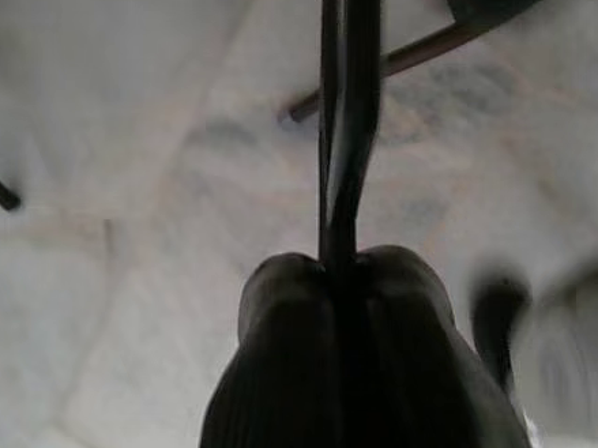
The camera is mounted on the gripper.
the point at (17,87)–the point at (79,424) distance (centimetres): 48.6
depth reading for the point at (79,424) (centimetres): 68.8
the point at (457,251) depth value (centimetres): 58.4
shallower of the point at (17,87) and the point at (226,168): point at (226,168)
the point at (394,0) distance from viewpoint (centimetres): 59.6
